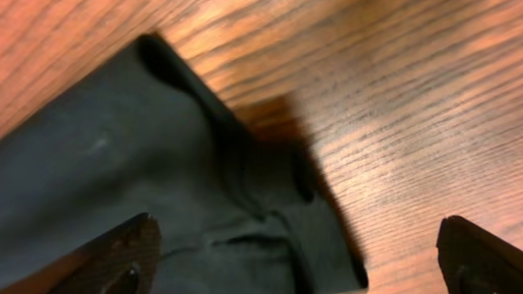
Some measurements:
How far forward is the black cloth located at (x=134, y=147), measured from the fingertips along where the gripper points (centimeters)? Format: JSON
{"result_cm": 7.2}
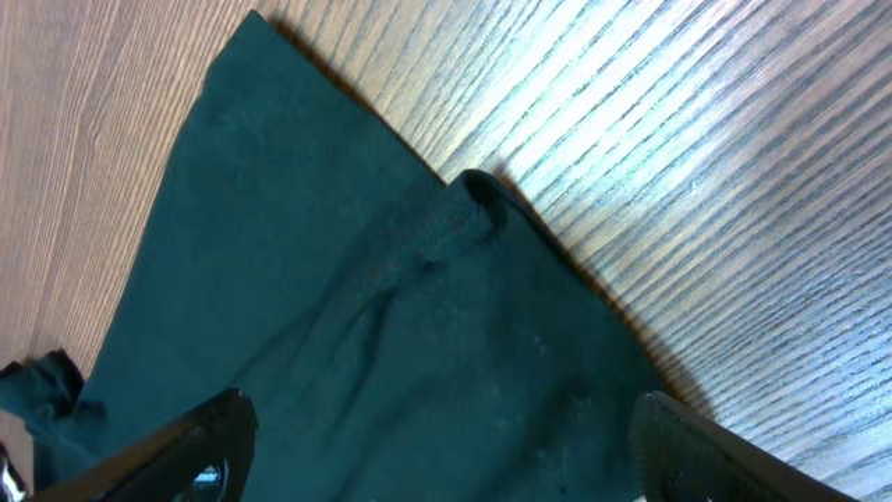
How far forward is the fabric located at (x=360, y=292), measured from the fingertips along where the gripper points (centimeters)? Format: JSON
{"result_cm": 11.5}
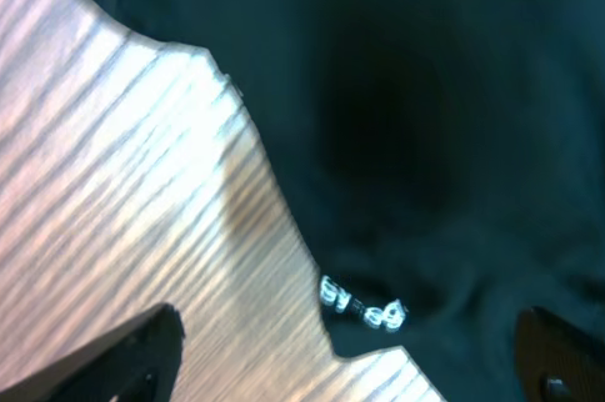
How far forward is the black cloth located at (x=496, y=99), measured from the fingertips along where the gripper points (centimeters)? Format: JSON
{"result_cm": 7.7}
